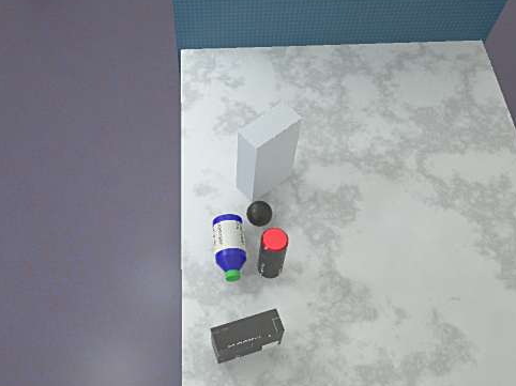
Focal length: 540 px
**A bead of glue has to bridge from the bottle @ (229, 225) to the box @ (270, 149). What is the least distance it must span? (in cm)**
6.8

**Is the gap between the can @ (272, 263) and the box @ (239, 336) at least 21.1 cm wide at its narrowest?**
No

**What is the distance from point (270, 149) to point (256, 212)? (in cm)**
14.2

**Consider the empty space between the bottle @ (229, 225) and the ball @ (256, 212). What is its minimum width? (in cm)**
1.4

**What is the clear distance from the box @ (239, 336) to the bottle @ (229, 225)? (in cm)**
10.1

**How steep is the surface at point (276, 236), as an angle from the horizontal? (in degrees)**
1

